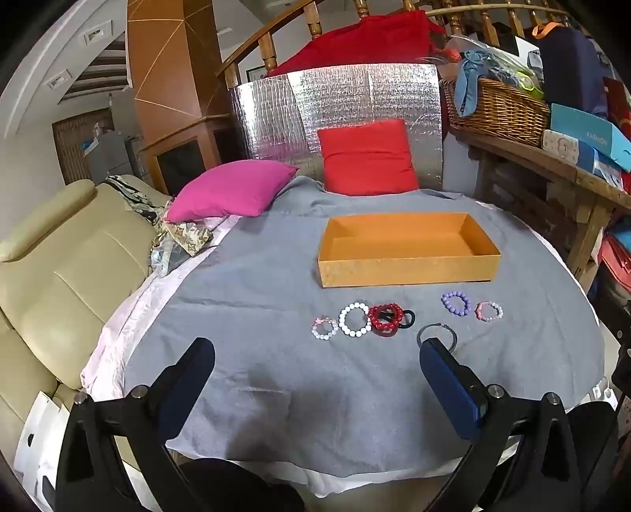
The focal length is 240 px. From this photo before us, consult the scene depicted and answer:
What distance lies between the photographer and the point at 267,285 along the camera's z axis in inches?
20.49

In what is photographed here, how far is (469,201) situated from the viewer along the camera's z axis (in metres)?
0.723

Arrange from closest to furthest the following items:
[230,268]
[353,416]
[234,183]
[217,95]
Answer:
1. [353,416]
2. [230,268]
3. [234,183]
4. [217,95]

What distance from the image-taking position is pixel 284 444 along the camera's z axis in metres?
0.252

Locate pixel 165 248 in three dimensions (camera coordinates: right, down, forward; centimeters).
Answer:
(-50.4, -7.5, 70.2)

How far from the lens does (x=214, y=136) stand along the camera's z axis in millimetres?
915

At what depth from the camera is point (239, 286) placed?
1.747ft

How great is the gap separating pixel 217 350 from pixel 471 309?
45.8cm

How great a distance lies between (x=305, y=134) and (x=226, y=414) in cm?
115.1

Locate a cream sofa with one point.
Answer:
[59,268]

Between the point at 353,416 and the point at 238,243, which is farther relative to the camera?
the point at 238,243

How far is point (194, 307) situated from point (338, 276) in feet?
1.072

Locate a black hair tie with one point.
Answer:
(408,315)

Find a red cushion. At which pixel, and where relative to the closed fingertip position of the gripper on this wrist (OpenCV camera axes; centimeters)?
(369,158), offset (23.3, -52.1, 81.8)

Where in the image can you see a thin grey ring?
(437,335)

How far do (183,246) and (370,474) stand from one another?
2.641ft

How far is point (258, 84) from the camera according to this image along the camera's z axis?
883 millimetres

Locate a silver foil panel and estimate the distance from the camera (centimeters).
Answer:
[335, 102], 92.6 centimeters

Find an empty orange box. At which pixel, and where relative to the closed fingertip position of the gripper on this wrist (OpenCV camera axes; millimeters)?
(408, 270), offset (171, -35, 289)

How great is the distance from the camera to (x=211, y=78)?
0.828 metres

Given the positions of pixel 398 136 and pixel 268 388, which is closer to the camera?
pixel 268 388

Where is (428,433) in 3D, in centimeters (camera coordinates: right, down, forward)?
(14.0, 20.3, 22.6)

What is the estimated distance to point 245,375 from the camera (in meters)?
0.343
